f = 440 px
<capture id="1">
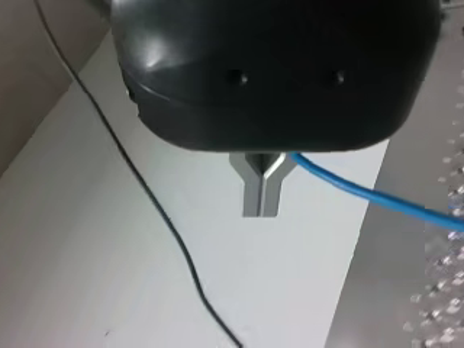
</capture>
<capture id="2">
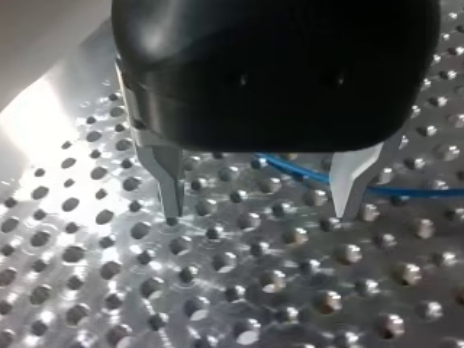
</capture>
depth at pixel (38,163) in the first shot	2.2 meters
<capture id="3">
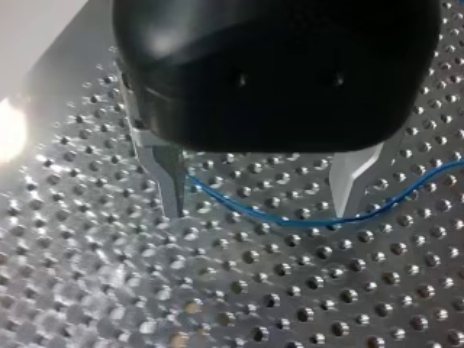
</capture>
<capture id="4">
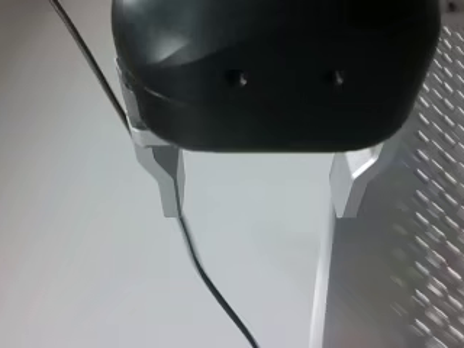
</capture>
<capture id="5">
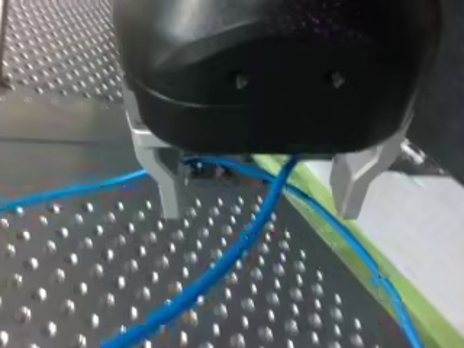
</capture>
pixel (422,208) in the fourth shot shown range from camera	0.3 meters
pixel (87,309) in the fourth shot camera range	0.3 meters
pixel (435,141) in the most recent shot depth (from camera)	0.6 meters
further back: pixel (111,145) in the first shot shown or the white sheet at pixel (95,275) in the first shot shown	pixel (111,145) in the first shot shown
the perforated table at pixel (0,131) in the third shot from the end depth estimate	0.3 meters
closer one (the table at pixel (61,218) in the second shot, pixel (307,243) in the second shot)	pixel (307,243) in the second shot
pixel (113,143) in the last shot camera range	0.3 meters
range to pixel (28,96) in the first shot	2.4 meters
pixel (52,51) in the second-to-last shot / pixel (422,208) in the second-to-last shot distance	0.5 meters
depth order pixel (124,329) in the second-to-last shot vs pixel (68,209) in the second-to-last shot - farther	pixel (68,209) in the second-to-last shot
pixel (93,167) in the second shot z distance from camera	0.2 meters
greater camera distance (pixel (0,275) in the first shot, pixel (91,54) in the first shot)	pixel (91,54) in the first shot
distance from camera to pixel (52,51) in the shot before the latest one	0.6 meters
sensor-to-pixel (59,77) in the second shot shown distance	0.3 meters
